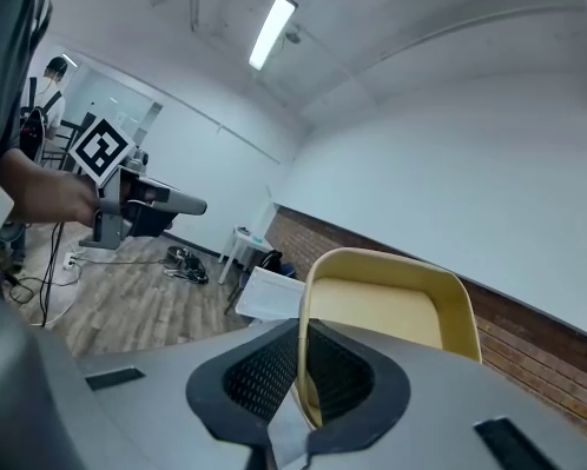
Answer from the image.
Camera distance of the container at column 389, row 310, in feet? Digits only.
0.5
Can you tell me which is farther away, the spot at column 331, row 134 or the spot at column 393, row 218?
spot at column 331, row 134
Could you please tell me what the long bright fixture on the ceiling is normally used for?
Lighting the room
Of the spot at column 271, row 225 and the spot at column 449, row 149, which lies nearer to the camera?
spot at column 449, row 149
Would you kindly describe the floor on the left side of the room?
The floor has a grey-brown wood-plank look.
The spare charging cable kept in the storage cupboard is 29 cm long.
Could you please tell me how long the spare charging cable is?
The spare charging cable is 29 cm long.
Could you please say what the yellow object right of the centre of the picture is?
A yellow plastic bin
